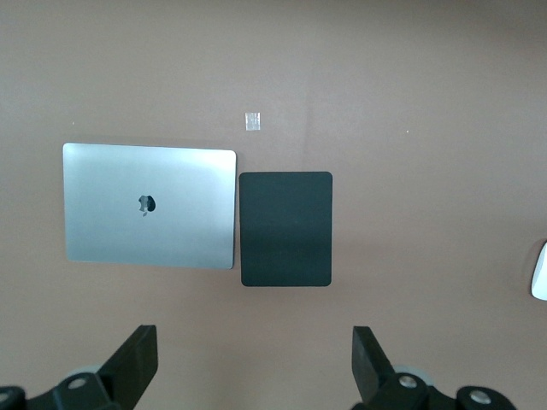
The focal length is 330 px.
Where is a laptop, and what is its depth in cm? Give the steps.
Pixel: (145, 205)
Opposite edges: (64, 202), (234, 209)
Size in pixels = √((234 − 64)² + (209 − 202)²) = 170 px
Physical size ≈ 30.1 cm
Distance = focal length × physical size / size in pixels = 330 × 30.1 / 170 = 58.4 cm
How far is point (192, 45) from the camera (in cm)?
54.1
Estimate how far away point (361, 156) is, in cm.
56.6
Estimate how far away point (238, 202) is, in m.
0.581
